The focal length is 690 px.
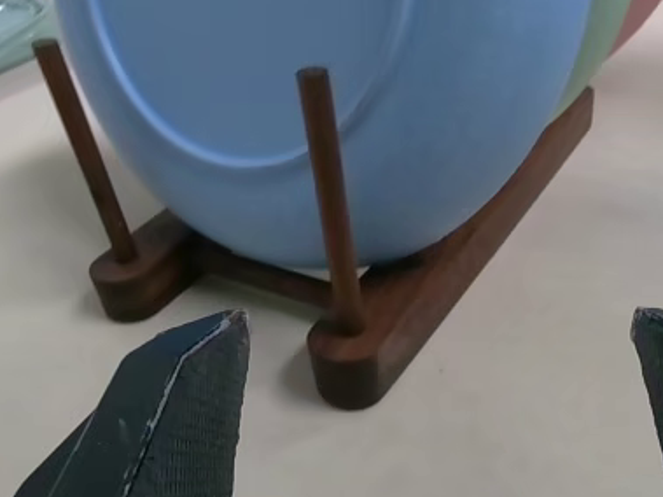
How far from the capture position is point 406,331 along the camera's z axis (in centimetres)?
20.9

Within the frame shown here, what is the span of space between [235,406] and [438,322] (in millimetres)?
136

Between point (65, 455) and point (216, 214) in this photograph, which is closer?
point (65, 455)

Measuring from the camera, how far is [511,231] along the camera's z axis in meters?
0.27

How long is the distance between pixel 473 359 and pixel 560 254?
0.06 meters

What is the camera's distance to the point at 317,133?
173 millimetres

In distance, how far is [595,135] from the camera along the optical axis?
12.60 inches

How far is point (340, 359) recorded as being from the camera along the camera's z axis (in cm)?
19.4

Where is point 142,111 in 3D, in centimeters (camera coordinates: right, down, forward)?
(-6.3, -4.6, 23.9)

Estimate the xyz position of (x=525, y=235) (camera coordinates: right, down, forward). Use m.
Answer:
(0.074, -0.005, 0.262)

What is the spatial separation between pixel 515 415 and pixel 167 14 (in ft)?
0.53

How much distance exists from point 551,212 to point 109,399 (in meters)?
0.23

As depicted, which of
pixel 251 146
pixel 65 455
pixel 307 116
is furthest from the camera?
pixel 251 146

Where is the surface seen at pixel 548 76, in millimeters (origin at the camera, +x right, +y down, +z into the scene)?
(59, -47, 188)

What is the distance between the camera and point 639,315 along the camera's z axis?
0.10 metres

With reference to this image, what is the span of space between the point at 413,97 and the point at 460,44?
0.059ft

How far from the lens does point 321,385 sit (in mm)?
203

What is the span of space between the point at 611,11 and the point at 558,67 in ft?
0.12

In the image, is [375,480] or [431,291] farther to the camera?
[431,291]

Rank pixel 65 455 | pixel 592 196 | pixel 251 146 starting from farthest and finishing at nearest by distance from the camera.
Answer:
pixel 592 196
pixel 251 146
pixel 65 455

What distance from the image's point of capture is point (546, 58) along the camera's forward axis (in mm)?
184

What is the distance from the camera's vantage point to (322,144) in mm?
175

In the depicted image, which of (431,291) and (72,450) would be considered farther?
(431,291)
